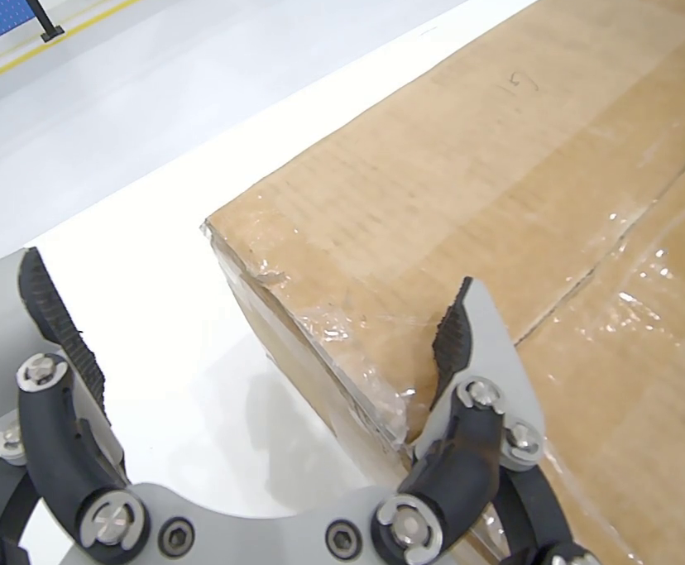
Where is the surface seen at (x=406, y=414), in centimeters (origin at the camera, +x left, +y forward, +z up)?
(-1.9, 12.8, -4.0)

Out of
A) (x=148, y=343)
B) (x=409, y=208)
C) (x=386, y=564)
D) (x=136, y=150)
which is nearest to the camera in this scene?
(x=386, y=564)

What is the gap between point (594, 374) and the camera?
0.138 m

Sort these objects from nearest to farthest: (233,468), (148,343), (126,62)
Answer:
1. (233,468)
2. (148,343)
3. (126,62)

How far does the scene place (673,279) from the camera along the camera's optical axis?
15.5 centimetres

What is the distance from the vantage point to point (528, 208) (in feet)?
0.546

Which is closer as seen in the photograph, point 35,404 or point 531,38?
point 35,404

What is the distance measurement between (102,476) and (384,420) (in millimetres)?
83

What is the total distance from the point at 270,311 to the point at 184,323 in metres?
0.193

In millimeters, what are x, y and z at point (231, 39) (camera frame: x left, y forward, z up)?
(496, 1705, 1127)

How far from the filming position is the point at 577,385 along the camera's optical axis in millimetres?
136

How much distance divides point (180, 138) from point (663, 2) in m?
1.433

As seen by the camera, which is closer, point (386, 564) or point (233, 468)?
point (386, 564)

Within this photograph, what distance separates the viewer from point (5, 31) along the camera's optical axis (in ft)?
5.639

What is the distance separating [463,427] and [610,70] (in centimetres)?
20.8

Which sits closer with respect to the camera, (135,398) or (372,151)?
(372,151)

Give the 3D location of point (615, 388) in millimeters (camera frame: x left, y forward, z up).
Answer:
(-81, 136, -32)

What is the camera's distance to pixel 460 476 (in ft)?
0.248

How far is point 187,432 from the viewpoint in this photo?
0.274 metres

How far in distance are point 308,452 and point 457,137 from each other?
0.688 feet

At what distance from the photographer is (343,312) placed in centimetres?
14.3

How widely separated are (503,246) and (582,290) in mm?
28

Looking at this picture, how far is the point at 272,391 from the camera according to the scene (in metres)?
0.290
